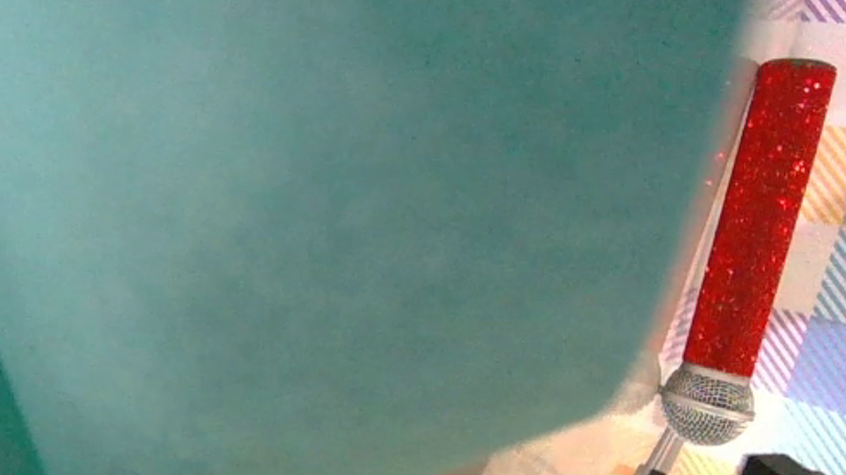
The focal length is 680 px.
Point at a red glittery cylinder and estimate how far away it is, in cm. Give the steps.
Location: (784, 123)
Opposite edges: (717, 369), (801, 61)
Size in pixels = √((801 − 717)² + (369 − 61)²) = 319 px
Actual size ≈ 18.4 cm
Depth = focal length × actual size / size in pixels = 680 × 18.4 / 319 = 39.2 cm
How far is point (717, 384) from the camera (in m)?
0.400
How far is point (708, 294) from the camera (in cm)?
40.9
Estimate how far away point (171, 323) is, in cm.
6.3
